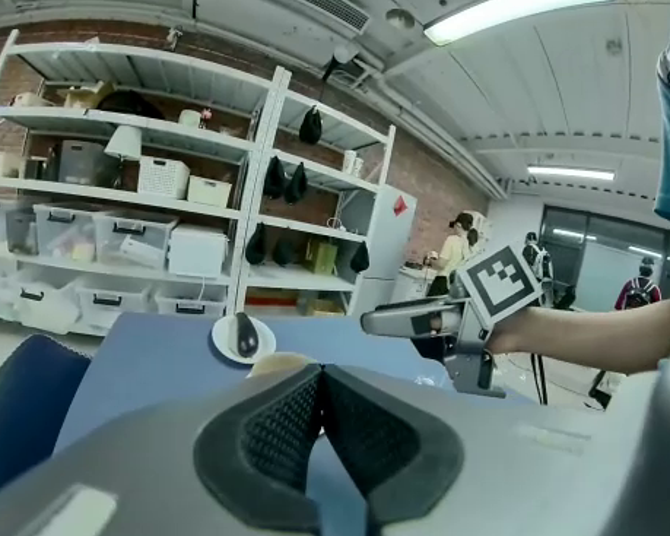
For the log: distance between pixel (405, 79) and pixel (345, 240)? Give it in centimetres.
It's about 188.6 centimetres.
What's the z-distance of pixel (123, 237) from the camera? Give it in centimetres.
Pixel (123, 237) sits about 86.4 centimetres away.
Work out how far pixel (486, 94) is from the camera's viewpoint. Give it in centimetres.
It's about 167.9 centimetres away.
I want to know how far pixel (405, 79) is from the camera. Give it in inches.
Around 73.8 inches.
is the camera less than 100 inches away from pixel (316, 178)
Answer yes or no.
yes
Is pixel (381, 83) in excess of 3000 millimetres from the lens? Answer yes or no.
no
